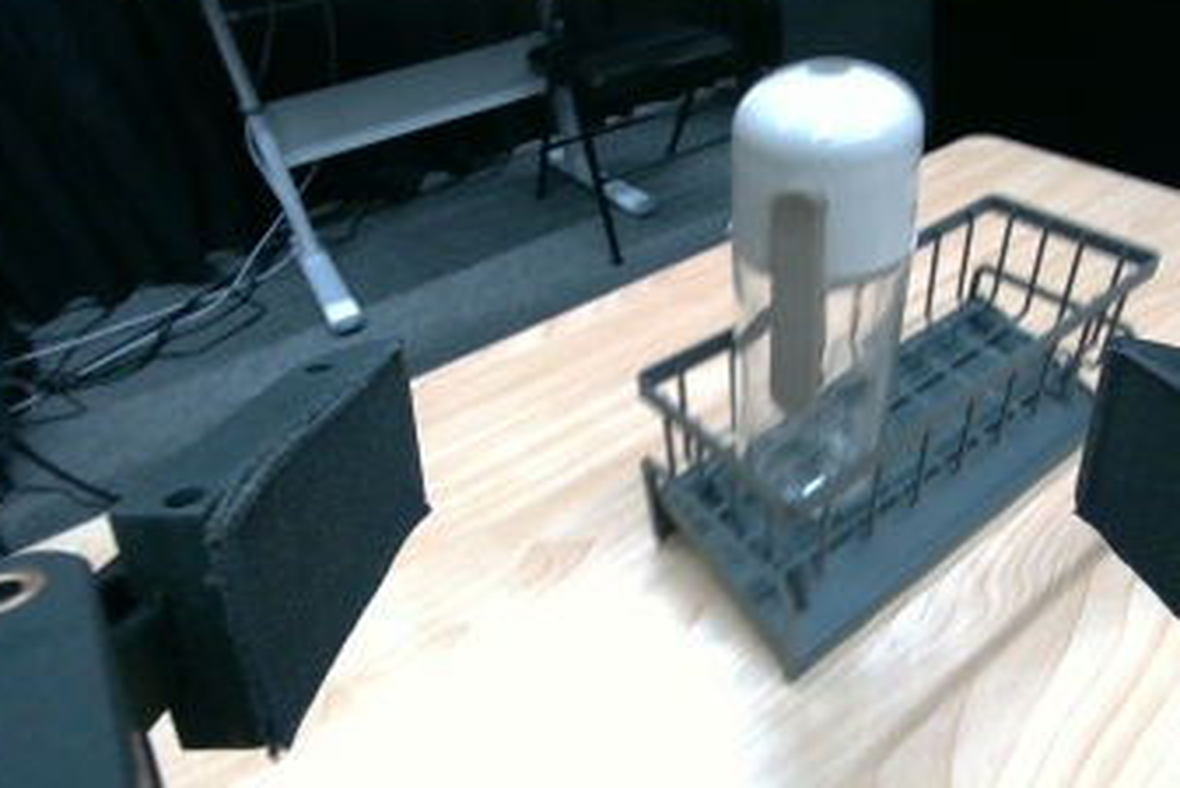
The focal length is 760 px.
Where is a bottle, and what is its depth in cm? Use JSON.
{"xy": [828, 124], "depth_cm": 21.4}
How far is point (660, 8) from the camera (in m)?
2.080
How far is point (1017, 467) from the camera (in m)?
0.363
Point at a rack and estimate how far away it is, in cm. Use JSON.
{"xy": [975, 446], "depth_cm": 37.1}
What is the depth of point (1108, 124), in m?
1.097
